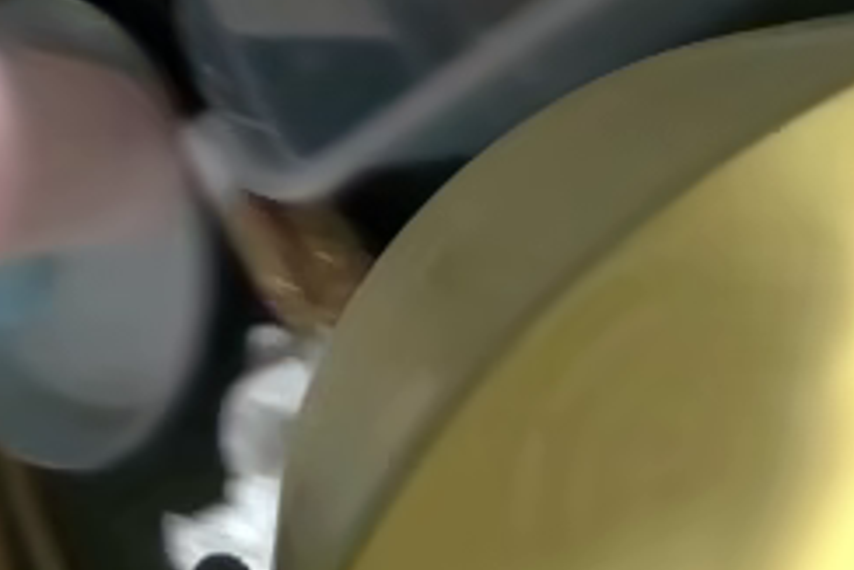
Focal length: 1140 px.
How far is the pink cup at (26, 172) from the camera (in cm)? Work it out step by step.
Physical size ~ 7.0 cm
Endpoints: (3, 46), (41, 252)
Size in the image = sqrt((41 - 3)**2 + (252 - 46)**2) = 209 px
Distance from the camera = focal length * physical size / size in the image = 1140 * 7.0 / 209 = 38.2 cm
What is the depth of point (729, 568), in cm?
13.1
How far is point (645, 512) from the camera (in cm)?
12.9
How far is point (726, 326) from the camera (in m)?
0.124
